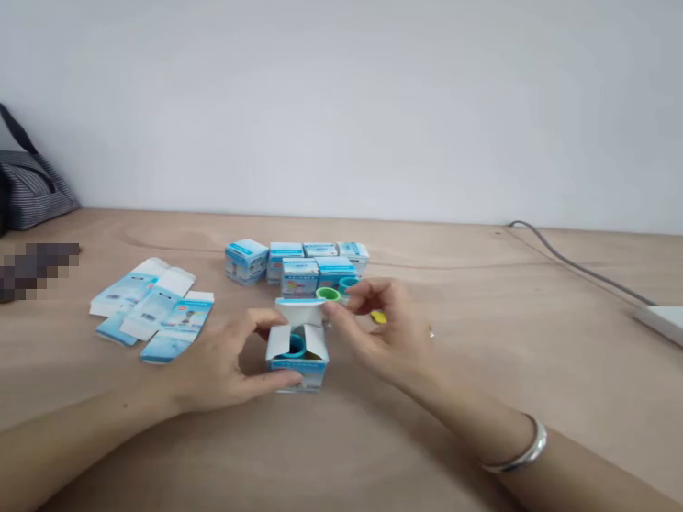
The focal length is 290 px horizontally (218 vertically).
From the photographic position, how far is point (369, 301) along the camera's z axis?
11.37 inches

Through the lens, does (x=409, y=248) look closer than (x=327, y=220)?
Yes

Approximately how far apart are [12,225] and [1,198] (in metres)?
0.066

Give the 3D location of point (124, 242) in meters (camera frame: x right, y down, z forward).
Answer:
(-0.391, -0.028, 0.465)

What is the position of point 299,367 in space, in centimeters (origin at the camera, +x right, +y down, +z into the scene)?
(-3.7, 12.3, 25.6)

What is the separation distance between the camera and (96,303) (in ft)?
0.999

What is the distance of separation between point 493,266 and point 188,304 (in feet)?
1.652

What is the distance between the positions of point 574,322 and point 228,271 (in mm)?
461

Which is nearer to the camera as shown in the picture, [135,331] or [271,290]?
[135,331]

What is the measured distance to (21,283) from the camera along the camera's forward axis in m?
0.364

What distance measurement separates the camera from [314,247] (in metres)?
0.418

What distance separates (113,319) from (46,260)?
10.44 inches

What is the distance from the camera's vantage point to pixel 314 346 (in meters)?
0.258

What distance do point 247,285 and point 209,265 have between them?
101mm

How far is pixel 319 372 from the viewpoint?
0.876 ft

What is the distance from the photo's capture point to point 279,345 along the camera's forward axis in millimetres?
255

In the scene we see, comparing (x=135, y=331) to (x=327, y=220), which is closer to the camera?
(x=135, y=331)

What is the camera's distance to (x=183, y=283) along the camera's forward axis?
0.384 m

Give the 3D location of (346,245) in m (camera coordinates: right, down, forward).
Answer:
(0.006, -0.021, 0.434)

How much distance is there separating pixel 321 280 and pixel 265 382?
0.546 ft

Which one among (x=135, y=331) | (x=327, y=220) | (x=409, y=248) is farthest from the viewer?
(x=327, y=220)

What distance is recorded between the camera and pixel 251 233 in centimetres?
56.3

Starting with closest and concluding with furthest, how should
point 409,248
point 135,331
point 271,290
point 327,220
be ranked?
point 135,331 → point 271,290 → point 409,248 → point 327,220
